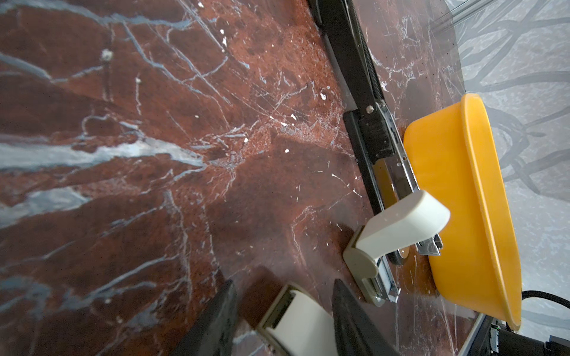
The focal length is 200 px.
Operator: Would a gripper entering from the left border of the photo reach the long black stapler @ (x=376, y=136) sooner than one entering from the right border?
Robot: no
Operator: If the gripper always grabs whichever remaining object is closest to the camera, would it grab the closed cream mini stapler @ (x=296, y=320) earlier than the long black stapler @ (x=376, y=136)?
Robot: yes
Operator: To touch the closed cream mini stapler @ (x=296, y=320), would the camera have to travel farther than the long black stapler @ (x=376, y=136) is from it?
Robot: no
